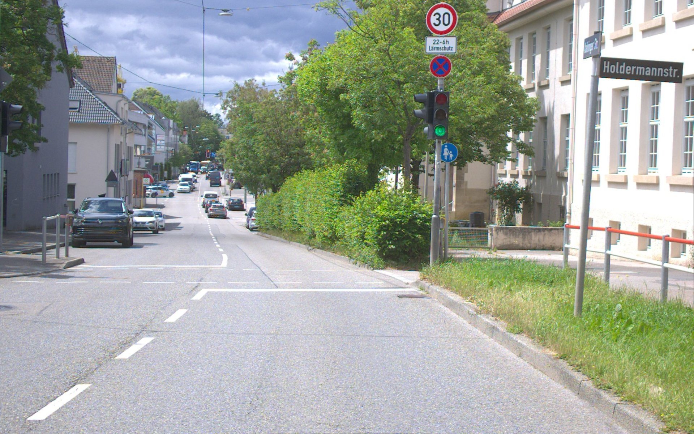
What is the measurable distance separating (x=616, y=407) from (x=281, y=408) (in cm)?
233

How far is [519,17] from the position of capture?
6022 cm

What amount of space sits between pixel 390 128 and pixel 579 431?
19.5 metres

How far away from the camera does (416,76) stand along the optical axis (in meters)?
27.1

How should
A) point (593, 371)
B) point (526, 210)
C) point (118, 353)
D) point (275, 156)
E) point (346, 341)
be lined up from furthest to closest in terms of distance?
point (275, 156) → point (526, 210) → point (346, 341) → point (118, 353) → point (593, 371)

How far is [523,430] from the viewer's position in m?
8.10

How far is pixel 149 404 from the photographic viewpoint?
8941 mm

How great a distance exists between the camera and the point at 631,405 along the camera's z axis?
8.37 metres

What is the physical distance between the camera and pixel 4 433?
784 centimetres

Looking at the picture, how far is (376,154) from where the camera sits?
1276 inches

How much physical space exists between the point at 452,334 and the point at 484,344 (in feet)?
2.59

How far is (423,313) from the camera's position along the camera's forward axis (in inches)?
629

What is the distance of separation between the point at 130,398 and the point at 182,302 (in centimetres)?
786

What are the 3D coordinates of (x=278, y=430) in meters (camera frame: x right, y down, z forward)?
(-0.43, 1.40, 8.01)

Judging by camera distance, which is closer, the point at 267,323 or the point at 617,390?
the point at 617,390

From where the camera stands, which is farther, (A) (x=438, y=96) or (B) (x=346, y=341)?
(A) (x=438, y=96)

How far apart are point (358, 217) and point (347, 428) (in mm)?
21340

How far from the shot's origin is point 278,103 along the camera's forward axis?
216 feet

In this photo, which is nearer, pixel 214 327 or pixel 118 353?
pixel 118 353

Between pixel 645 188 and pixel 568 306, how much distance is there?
815 inches

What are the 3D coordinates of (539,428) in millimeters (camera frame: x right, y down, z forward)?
(1269, 1394, 8055)

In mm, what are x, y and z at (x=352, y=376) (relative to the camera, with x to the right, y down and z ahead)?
(71, 1377, 10499)

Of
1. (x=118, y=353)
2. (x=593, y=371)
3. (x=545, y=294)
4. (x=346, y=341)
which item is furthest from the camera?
(x=545, y=294)
